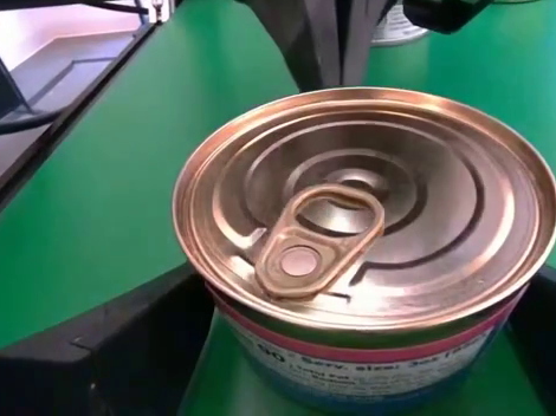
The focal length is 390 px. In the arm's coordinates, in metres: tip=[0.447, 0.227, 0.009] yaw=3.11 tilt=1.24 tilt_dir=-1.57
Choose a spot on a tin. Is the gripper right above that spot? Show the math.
Tin: pixel (366, 228)
Spot straight below the gripper: (361, 269)
Offset right in the picture ≈ 0.001 m
Offset up in the picture ≈ -0.013 m, ignoring height (the point only appears above the landing spot because of the viewpoint)
Picture right, in the arm's axes = (cos(yaw), sin(yaw)) = (cos(3.11), sin(3.11)) = (-1.000, 0.032)
Picture up, in the arm's axes = (-sin(yaw), cos(yaw)) = (-0.032, -1.000)
Move = offset right × picture right + offset up × picture up = 0.001 × (-1.000, 0.032) + (-0.013) × (-0.032, -1.000) = (-0.001, 0.013) m
New position = tip + move = (0.447, 0.227) + (-0.001, 0.013) = (0.446, 0.240) m
Distance to move = √((-0.001)² + 0.013²) = 0.013 m
Lined up (within 0.02 m)? 0.013 < 0.02, so yes
